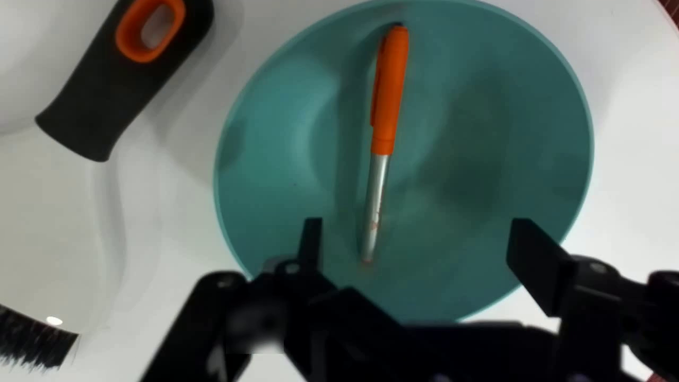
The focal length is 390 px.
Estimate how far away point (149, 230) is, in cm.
25.8
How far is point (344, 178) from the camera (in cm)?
24.7
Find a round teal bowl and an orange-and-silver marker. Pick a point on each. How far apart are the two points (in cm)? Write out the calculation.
Round teal bowl: pixel (491, 161), depth ≈ 23.5 cm
Orange-and-silver marker: pixel (392, 54), depth ≈ 19.0 cm
Gap across the image ≈ 8.1 cm
Depth gap = 23.5 - 19.0 = 4.5 cm
Distance = sqrt(gap across the image^2 + depth gap^2) = sqrt(8.1^2 + 4.5^2) = 9.3 cm
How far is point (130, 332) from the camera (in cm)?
29.9
